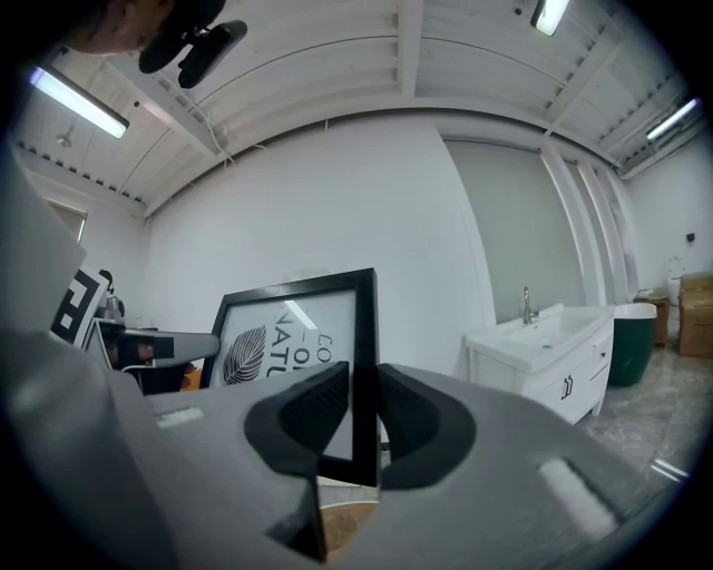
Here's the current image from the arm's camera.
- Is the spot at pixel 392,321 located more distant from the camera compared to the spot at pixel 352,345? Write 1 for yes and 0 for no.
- 1
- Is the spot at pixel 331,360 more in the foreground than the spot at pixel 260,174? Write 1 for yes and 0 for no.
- 1
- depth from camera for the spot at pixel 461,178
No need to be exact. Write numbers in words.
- One hundred thirty-four centimetres.
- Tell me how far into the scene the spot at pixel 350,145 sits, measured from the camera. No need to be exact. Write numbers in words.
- One hundred thirty centimetres.
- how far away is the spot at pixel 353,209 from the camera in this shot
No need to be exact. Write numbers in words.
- One hundred twenty-one centimetres.
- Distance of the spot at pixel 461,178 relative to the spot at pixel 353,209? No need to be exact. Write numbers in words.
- One hundred thirteen centimetres.
